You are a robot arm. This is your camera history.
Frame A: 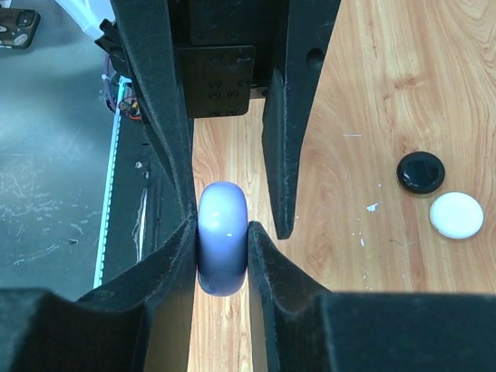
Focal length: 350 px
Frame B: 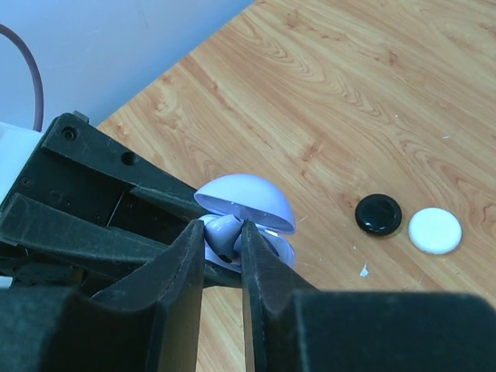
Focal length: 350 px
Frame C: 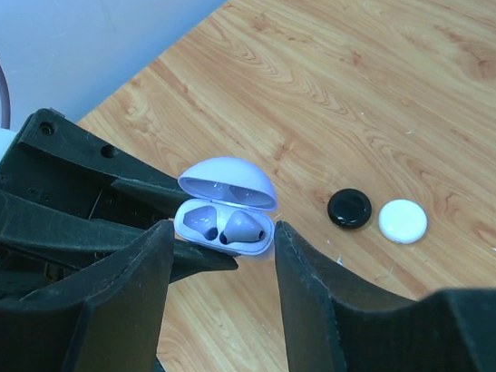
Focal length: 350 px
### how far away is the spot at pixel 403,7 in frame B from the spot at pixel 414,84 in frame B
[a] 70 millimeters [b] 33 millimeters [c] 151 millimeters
[c] 151 millimeters

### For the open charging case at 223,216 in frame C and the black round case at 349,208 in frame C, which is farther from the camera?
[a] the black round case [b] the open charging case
[a] the black round case

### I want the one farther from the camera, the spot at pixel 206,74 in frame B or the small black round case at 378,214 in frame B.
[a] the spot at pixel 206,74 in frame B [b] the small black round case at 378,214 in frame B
[a] the spot at pixel 206,74 in frame B

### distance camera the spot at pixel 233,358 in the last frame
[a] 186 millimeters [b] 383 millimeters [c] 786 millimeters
[b] 383 millimeters

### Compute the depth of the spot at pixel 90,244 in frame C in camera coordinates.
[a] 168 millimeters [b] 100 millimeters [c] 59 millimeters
[a] 168 millimeters

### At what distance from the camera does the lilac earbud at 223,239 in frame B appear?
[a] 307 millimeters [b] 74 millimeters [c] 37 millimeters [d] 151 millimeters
[d] 151 millimeters

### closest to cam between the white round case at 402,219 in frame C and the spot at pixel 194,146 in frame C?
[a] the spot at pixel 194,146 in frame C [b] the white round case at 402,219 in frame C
[b] the white round case at 402,219 in frame C

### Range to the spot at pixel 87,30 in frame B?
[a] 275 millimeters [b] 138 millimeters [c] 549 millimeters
[c] 549 millimeters

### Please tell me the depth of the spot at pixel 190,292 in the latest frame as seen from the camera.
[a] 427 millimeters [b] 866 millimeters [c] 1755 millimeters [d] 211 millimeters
[a] 427 millimeters

